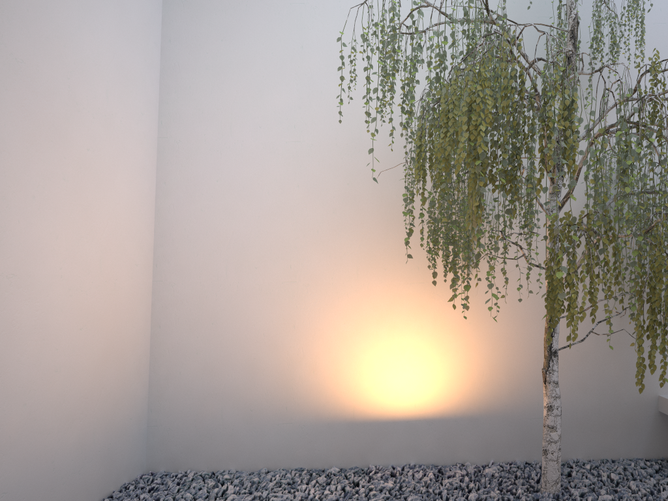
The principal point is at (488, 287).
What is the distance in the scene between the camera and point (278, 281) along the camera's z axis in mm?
3405

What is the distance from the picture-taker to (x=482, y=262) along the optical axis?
3539 millimetres

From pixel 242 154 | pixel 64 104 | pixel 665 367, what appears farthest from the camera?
pixel 242 154

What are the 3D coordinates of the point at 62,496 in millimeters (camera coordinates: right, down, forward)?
(-1965, 973, 2553)

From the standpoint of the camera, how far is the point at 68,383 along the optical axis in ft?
8.45

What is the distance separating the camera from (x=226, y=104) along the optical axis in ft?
11.1

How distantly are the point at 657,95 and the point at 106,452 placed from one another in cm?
321

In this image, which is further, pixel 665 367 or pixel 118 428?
pixel 118 428

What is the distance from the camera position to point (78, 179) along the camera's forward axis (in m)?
2.62

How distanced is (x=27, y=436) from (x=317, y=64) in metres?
2.48

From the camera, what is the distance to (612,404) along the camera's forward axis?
3605 millimetres

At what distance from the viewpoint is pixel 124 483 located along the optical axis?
3068 millimetres

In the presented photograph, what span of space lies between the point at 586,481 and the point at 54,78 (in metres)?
3.31

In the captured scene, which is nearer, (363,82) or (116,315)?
(116,315)

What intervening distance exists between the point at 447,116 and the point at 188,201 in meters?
2.11

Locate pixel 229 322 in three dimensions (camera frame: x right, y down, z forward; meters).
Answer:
(-1.59, 0.21, 3.37)

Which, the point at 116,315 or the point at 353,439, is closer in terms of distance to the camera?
the point at 116,315

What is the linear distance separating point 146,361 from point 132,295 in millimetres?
437

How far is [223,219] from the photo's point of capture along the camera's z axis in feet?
11.1

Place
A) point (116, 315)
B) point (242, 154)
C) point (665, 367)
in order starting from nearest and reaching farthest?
point (665, 367) < point (116, 315) < point (242, 154)

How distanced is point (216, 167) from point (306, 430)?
173 centimetres

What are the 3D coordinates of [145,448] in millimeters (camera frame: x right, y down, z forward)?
(-2041, 967, 3297)

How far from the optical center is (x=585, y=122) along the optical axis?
3.63 meters
